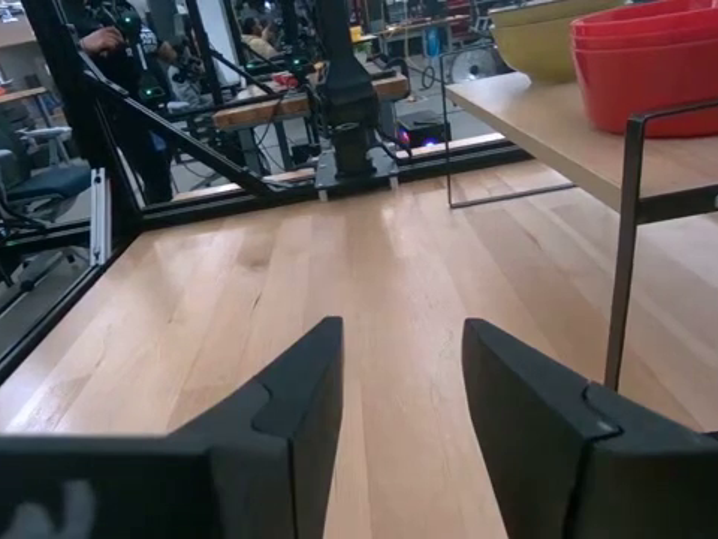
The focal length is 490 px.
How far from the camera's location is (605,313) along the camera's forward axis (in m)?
0.376

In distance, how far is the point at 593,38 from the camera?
0.825 feet

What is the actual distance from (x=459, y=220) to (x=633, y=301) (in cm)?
23.5

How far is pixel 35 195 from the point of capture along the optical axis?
3838 millimetres

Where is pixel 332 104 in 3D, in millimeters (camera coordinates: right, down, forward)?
(-36, -228, 675)

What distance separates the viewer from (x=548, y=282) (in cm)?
42.9

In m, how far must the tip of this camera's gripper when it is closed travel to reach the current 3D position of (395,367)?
0.263

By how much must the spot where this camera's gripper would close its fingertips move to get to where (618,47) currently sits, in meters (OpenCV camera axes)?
(0.117, -0.128, 0.129)

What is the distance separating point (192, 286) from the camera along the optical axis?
1.836ft

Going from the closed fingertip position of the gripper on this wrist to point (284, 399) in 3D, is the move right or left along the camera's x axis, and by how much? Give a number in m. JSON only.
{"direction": "left", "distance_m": 0.021}

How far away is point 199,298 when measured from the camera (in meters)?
0.528

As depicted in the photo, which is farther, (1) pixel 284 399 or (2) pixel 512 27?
(2) pixel 512 27

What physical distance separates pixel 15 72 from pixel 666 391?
193.50 inches

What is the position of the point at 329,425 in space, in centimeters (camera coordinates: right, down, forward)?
(-0.5, 2.7, 8.5)

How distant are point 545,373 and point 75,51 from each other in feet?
2.736

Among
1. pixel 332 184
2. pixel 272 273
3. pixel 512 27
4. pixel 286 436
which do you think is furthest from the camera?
pixel 332 184

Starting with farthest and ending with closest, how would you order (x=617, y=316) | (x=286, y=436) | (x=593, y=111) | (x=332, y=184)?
(x=332, y=184)
(x=593, y=111)
(x=617, y=316)
(x=286, y=436)

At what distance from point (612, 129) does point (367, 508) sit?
0.821ft

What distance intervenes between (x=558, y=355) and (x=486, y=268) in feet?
0.462

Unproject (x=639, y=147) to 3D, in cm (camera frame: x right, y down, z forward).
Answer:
(10.7, -4.7, 18.6)

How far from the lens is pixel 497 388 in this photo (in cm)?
8.6

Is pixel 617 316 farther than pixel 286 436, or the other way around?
pixel 617 316

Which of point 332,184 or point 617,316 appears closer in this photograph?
point 617,316

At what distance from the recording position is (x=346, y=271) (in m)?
0.519

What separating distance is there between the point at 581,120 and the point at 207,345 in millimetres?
351

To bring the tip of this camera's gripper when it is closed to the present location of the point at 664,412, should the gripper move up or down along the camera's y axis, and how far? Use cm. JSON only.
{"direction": "down", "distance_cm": 6.5}

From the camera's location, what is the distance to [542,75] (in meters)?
0.449
